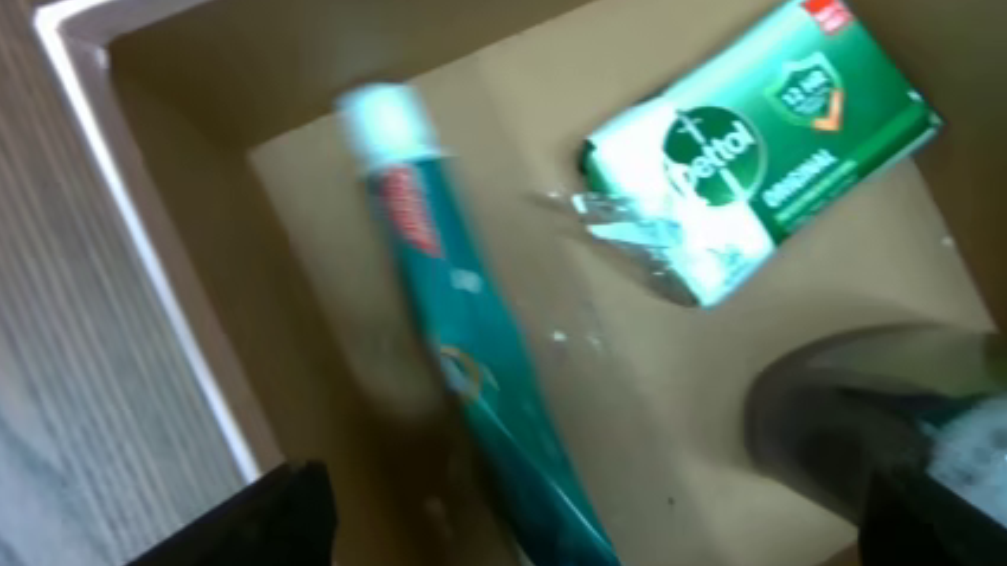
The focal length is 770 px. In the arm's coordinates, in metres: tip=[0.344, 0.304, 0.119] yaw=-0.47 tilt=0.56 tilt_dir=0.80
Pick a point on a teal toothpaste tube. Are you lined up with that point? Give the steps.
Teal toothpaste tube: pixel (467, 325)
Going straight down, the gripper lands at: (515, 403)
Error right in the image ≈ -0.013 m
Error up in the image ≈ 0.020 m
Image right, in the arm's axes = (cos(yaw), sin(yaw)) = (cos(-0.47), sin(-0.47)) = (0.892, -0.453)
Image up, in the arm's axes = (-sin(yaw), cos(yaw)) = (0.453, 0.892)
Move = error right · image right + error up · image up = -0.013 · (0.892, -0.453) + 0.020 · (0.453, 0.892) = (-0.003, 0.024) m
Goal = tip + move = (0.344, 0.304) + (-0.003, 0.024) = (0.341, 0.328) m
Length of the move = √((-0.003)² + 0.024²) = 0.024 m
Lined up (within 0.02 m)? 0.024 ≥ 0.02, so no
